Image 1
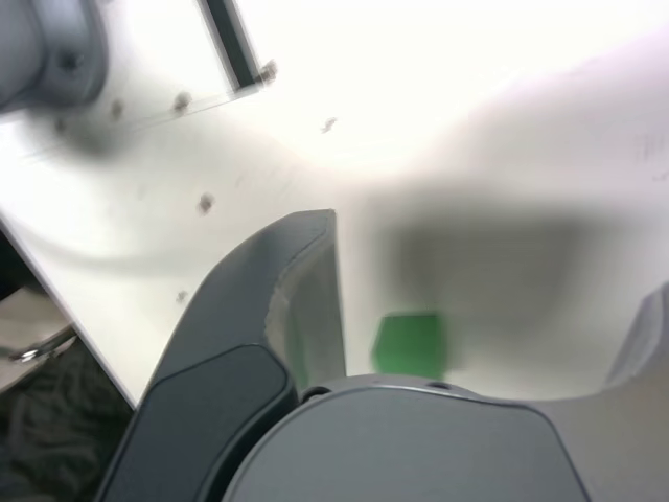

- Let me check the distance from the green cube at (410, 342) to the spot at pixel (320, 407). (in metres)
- 0.206 metres or so.
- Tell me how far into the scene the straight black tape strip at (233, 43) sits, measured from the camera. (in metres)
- Approximately 0.222 metres.
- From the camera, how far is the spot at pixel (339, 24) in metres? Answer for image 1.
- 0.201 metres or so.
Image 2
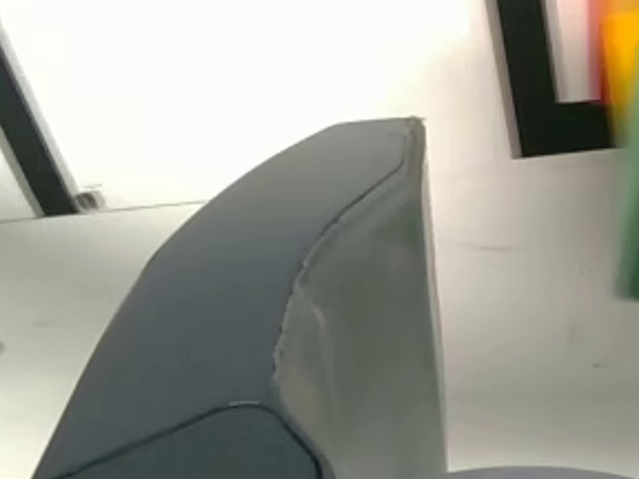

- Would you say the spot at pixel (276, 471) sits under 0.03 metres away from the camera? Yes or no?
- no
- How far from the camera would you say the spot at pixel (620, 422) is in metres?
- 0.338 metres or so.
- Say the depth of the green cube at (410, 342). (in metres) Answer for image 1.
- Roughly 0.257 metres.
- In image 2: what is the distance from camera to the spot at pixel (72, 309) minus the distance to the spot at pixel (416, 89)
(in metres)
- About 0.095 metres further away.
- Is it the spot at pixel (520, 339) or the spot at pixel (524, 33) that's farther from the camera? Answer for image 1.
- The farther one is the spot at pixel (520, 339).
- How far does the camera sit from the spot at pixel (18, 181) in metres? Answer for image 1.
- The depth is 0.333 metres.
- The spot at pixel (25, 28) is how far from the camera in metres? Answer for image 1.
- That's 0.220 metres.
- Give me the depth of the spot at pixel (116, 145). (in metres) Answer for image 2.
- The camera is 0.326 metres from the spot at pixel (116, 145).
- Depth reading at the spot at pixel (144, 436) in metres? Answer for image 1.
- Estimated at 0.063 metres.
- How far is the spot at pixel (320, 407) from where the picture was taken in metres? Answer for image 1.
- Around 0.060 metres.
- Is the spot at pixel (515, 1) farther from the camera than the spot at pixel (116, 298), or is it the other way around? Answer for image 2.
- The spot at pixel (116, 298) is more distant.
